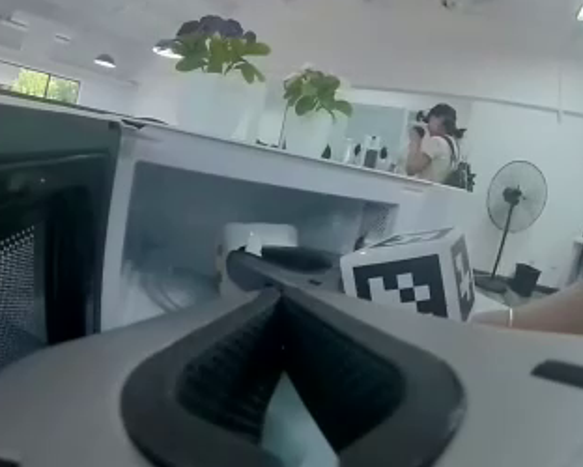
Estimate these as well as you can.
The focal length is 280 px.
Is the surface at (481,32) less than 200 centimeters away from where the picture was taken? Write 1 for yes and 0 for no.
0
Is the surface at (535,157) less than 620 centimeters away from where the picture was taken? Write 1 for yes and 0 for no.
1
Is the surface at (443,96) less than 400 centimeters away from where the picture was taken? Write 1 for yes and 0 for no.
1
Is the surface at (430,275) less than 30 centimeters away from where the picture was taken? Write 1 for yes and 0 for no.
1
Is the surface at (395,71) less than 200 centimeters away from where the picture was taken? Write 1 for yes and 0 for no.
0
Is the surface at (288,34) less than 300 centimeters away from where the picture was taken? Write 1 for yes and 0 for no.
0
